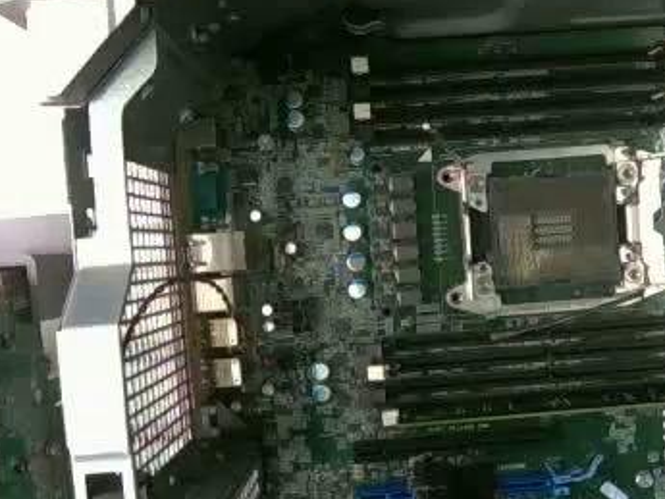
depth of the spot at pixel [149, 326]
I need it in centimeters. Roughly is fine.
Approximately 28 centimeters.
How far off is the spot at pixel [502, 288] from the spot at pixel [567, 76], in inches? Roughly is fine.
Close to 4 inches.
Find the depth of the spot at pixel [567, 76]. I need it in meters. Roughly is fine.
Estimated at 0.34 meters.
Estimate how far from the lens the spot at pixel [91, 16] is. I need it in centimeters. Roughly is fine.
21 centimeters or so.
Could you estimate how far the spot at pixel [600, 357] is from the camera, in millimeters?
It's roughly 340 millimeters from the lens.
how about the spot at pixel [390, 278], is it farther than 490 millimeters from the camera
No
